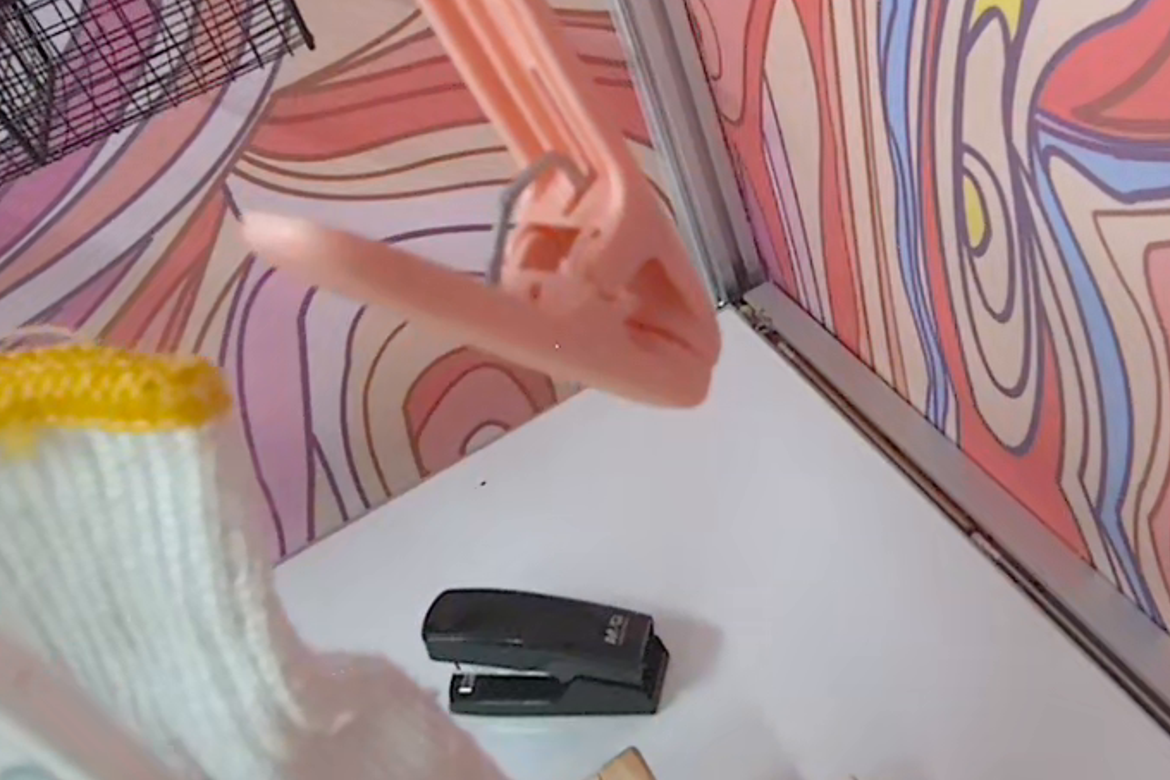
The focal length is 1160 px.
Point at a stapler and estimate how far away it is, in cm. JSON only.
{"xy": [573, 655], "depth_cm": 49.1}
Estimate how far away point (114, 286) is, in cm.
63.6
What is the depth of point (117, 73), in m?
0.598
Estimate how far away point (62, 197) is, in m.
0.612
